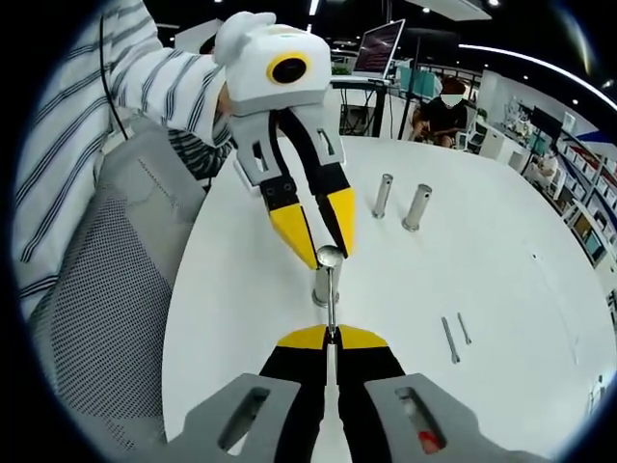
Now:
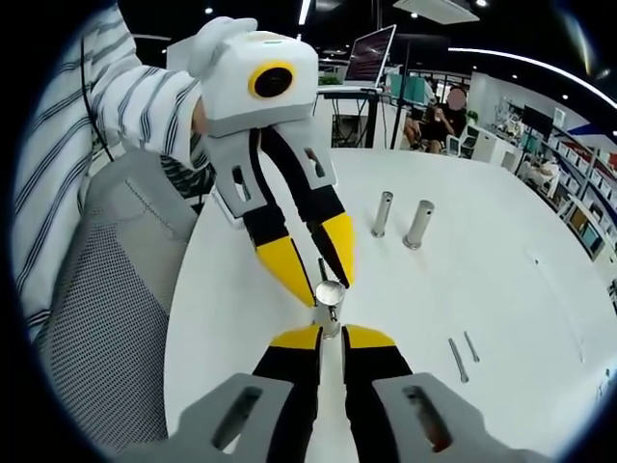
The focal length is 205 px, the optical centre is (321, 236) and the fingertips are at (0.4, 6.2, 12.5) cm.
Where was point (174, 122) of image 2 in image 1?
[201, 102]
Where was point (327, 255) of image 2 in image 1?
[330, 224]
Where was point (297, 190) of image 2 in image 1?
[308, 166]
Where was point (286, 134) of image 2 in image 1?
[301, 116]
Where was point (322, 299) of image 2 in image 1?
[323, 261]
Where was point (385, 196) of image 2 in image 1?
[385, 178]
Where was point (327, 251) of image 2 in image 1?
[330, 220]
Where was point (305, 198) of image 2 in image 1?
[315, 173]
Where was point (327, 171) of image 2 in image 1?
[336, 150]
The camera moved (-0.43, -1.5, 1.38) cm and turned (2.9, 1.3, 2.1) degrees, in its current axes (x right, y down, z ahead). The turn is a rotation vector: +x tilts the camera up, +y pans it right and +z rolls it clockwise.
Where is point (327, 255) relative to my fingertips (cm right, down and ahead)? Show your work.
Match in image 1: (330, 224)
Lens distortion: small
Corrected for the turn = (330, 224) rotated by (-2.9, -1.3, -2.1) degrees = (325, 234)
Parallax in y = 234 - 255 = -21 px
Pixels from centre = 234 - 236 = -2 px
Depth = (focal length * move down - pixels from centre * move ahead) / parallax = (205 * (-1.5) - (-2) * 1.38) / (-21) = (-307.5 - (-2.76)) / (-21) = -304.74 / (-21) = 14.5 cm
Right of the camera = (x - centre x) * depth / focal length = (327 - 321) * 14.5 / 205 = 0.4 cm
Down from the camera = (y - centre y) * depth / focal length = (255 - 236) * 14.5 / 205 = 1.3 cm
From the fingertips = (right, down, depth) - fingertips = (0.4, 1.3, 14.5) - (0.4, 6.2, 12.5) = (0.0, -4.9, 2.0) cm
Between the fingers? no
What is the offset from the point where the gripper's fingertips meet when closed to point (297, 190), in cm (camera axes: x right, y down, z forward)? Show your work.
Match in image 1: (308, 166)
Lens distortion: too large to triangulate
Estimated depth ~ 14.2 cm
Right of the camera = (x - centre x) * depth / focal length = (297 - 321) * 14.2 / 205 = -1.7 cm
Down from the camera = (y - centre y) * depth / focal length = (190 - 236) * 14.2 / 205 = -3.2 cm
From the fingertips = (right, down, depth) - fingertips = (-1.7, -3.2, 14.2) - (0.4, 6.2, 12.5) = (-2.1, -9.4, 1.7) cm
Between the fingers? no
